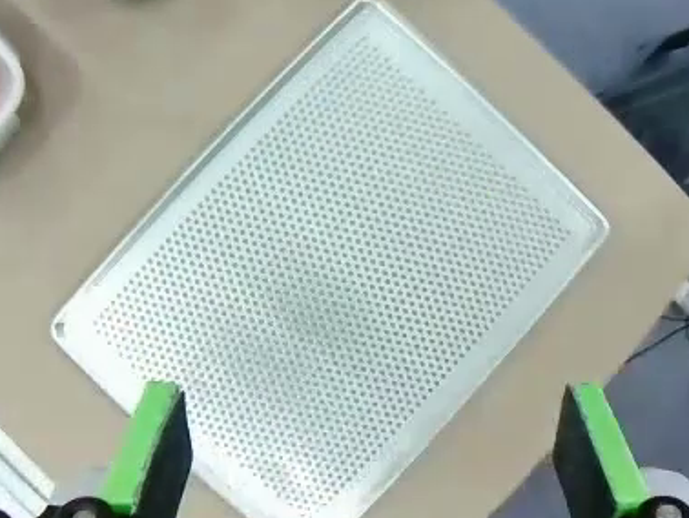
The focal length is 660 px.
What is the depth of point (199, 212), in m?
0.546
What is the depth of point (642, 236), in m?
0.583
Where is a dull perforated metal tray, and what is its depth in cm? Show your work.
Pixel: (339, 270)
Opposite edges: (202, 157), (463, 402)
Size in pixels = √((463 - 202)² + (402 - 157)²) = 358 px
Real size ≈ 30.6 cm
Distance = focal length × real size / size in pixels = 660 × 30.6 / 358 = 56.4 cm
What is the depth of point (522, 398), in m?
0.561
